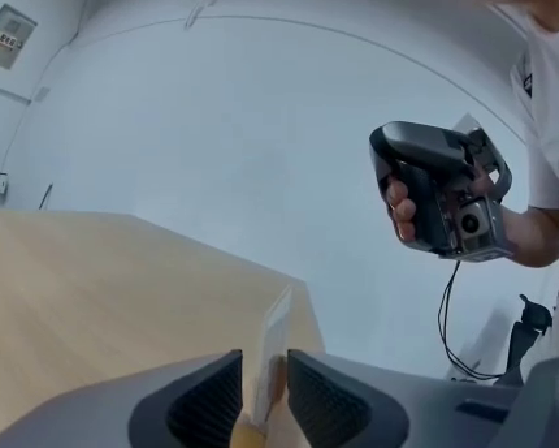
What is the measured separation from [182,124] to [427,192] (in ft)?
3.598

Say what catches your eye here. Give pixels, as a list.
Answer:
- card [280,323]
- holder [250,447]
- framed wall sign [5,37]

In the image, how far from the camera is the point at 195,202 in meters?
0.892

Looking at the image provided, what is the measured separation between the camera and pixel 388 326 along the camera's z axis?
842 mm

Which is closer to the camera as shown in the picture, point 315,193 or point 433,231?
point 433,231

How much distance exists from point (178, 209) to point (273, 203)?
46.4cm

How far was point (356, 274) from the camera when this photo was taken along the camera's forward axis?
857 mm

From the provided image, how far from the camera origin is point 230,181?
89.0cm

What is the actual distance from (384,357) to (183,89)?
1.799 m

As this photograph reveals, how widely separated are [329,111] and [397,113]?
354mm

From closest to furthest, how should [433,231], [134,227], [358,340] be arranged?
[433,231]
[134,227]
[358,340]

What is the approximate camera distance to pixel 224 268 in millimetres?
604

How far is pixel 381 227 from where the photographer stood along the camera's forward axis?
86.3 centimetres

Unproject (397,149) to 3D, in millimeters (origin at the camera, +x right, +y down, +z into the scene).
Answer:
(86, -56, 132)

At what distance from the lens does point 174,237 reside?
0.770 metres

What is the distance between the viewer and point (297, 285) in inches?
29.39

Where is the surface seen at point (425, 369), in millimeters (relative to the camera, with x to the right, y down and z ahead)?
(889, 812, 823)

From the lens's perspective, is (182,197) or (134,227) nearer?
(134,227)
